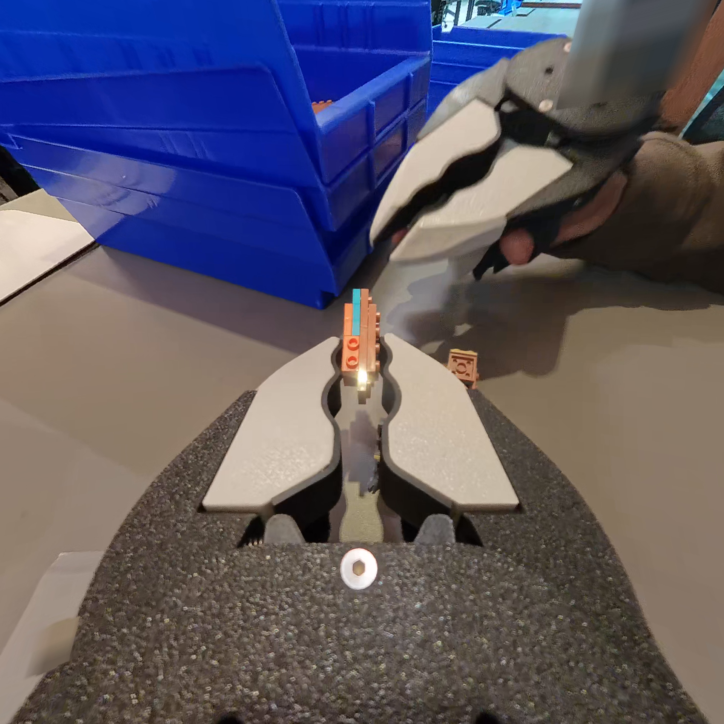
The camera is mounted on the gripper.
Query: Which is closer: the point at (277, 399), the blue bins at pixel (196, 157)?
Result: the point at (277, 399)
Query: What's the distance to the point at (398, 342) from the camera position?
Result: about 4.6 in
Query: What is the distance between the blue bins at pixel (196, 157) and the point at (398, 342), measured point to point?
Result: about 6.7 in
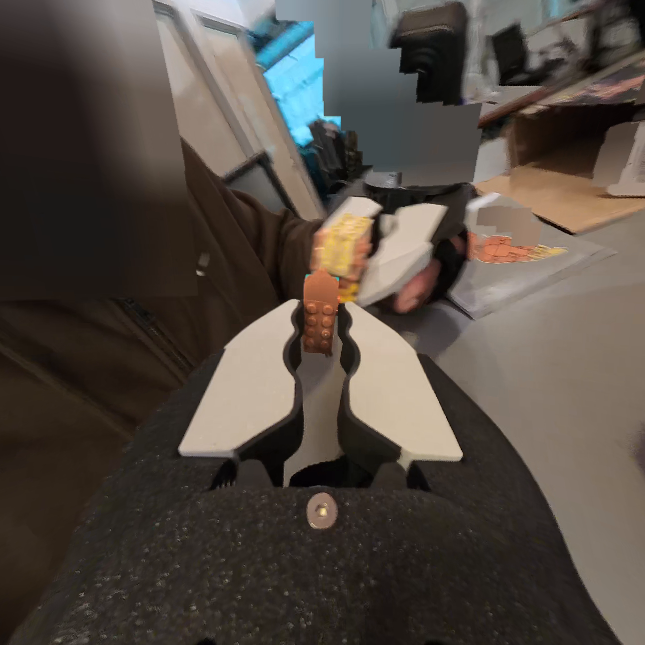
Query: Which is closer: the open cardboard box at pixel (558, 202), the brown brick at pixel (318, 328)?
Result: the brown brick
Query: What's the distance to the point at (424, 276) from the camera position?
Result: about 6.7 in
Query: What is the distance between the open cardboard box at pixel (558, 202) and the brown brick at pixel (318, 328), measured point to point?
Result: about 14.1 in
